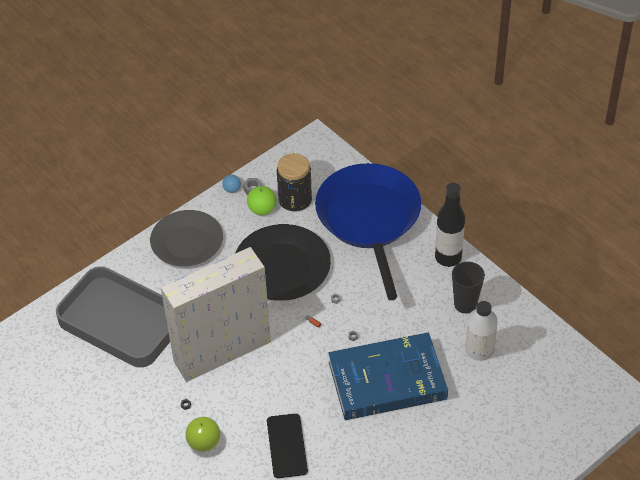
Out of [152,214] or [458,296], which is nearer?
[458,296]

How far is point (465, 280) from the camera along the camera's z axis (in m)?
3.150

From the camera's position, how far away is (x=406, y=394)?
2989mm

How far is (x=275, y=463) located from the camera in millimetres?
2926

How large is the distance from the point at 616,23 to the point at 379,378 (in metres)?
2.275

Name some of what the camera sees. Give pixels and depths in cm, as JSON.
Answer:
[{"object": "plate", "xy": [289, 259], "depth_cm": 325.9}, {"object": "tray", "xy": [116, 316], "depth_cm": 317.1}]

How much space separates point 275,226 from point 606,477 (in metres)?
1.165

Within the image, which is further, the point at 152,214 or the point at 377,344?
the point at 152,214

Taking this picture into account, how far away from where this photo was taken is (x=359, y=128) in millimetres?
4589

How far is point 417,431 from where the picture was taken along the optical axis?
9.760 feet

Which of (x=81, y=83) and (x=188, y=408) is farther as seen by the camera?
(x=81, y=83)

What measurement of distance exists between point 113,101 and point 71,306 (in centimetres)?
161.3

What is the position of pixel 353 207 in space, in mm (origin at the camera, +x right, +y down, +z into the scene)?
(77, -74, 3350)

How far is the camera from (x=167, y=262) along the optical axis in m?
3.241

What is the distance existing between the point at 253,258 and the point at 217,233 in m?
0.379

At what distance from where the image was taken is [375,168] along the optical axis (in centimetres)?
338.0

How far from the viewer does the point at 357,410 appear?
2976mm

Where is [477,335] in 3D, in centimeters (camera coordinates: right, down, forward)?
(32.4, 19.7, 301.4)
